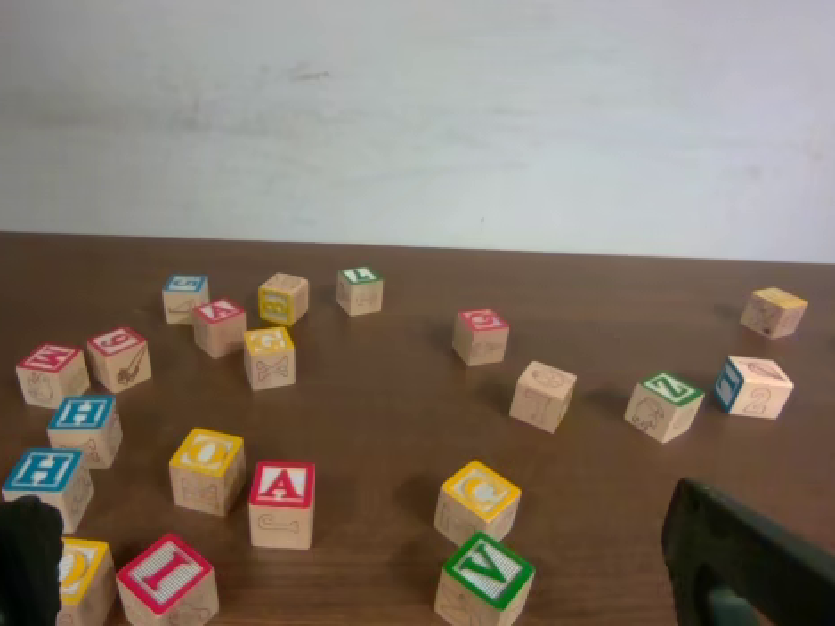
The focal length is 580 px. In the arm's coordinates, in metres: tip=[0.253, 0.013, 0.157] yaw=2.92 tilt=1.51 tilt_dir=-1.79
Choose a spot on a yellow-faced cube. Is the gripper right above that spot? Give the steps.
Yellow-faced cube: at (479, 497)
Spot straight below the gripper: below the picture
Error right in the picture ≈ 0.073 m
Error up in the picture ≈ 0.139 m
Picture right, in the arm's axes = (cos(yaw), sin(yaw)) = (cos(2.92), sin(2.92)) = (-0.976, 0.220)
Picture up, in the arm's axes = (-sin(yaw), cos(yaw)) = (-0.220, -0.976)
Move = error right × picture right + error up × picture up = 0.073 × (-0.976, 0.220) + 0.139 × (-0.220, -0.976) = (-0.102, -0.120) m
New position = tip + move = (0.253, 0.013) + (-0.102, -0.120) = (0.151, -0.107) m
Length of the move = √((-0.102)² + (-0.120)²) = 0.157 m
Lined up (within 0.02 m)? 0.157 ≥ 0.02, so no
